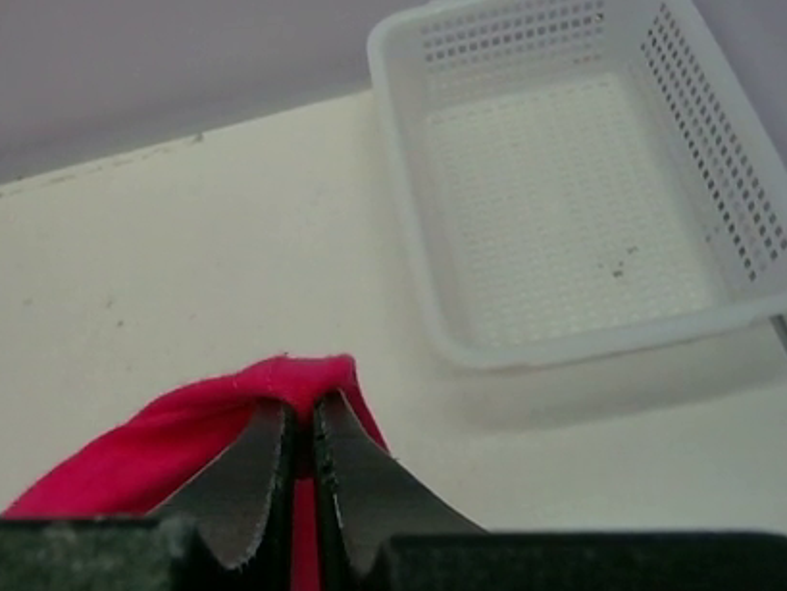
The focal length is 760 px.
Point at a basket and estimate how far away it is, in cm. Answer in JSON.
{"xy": [599, 201], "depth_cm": 65.4}
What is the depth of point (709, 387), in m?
0.562
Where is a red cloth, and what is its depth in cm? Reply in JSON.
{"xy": [129, 470], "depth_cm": 14.3}
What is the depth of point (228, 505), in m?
0.084
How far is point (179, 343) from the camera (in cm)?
67.9
